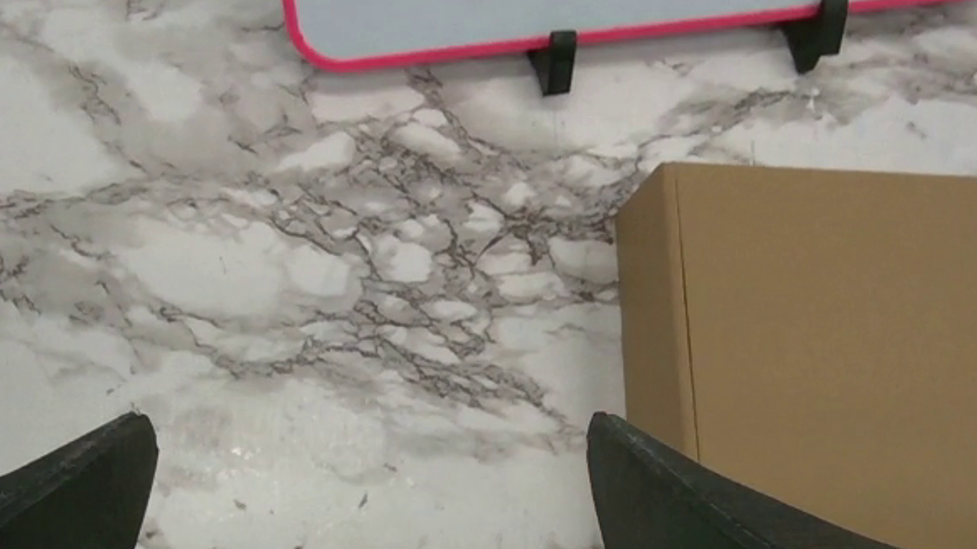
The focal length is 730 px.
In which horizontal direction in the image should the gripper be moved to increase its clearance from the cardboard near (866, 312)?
left

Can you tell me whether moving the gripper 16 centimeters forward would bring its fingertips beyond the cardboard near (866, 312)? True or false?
true

